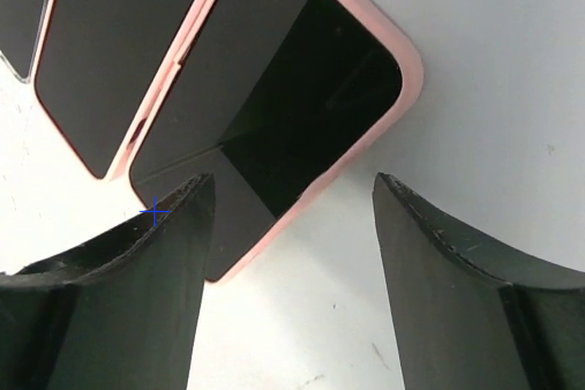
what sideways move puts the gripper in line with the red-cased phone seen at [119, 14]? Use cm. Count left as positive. 7
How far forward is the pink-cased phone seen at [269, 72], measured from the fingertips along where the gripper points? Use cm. 3
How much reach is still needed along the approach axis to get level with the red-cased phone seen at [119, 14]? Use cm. 8
